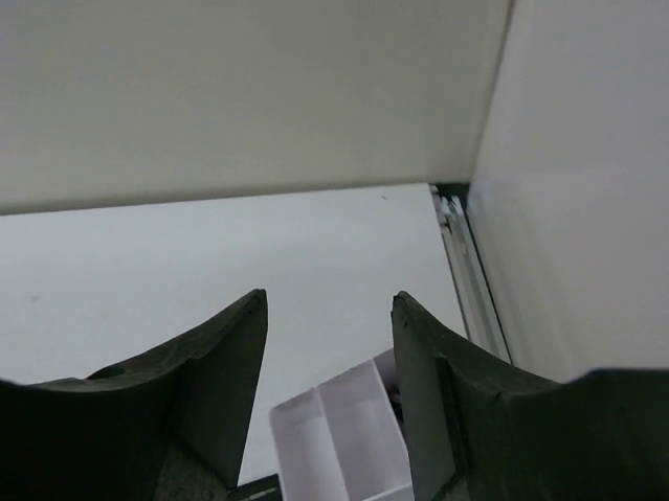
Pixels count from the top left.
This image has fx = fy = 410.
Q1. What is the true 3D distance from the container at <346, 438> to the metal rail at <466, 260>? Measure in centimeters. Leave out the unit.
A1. 32.7

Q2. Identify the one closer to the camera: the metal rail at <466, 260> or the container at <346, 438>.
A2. container

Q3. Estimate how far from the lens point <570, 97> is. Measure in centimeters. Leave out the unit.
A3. 31.4

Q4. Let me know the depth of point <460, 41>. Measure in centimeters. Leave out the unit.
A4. 41.5

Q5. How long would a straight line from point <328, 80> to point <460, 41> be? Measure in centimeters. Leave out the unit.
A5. 14.3

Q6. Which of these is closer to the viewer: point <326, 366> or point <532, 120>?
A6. point <532, 120>

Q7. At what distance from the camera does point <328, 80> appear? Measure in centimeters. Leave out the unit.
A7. 44.8

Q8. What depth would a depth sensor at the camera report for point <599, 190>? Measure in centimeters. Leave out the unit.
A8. 29.0

